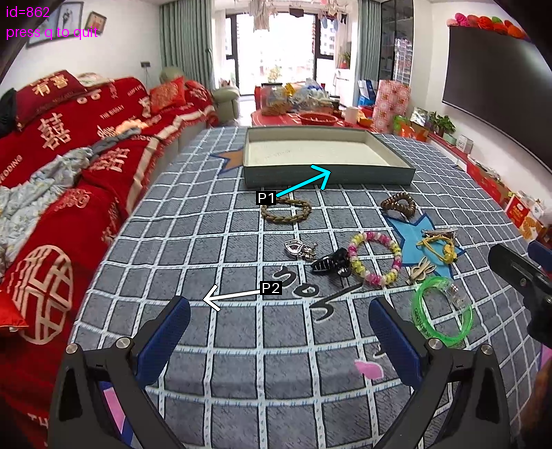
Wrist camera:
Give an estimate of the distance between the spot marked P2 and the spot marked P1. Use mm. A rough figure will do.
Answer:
236 mm
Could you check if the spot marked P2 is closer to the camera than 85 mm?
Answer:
no
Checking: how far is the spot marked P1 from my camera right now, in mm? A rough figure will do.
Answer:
297 mm
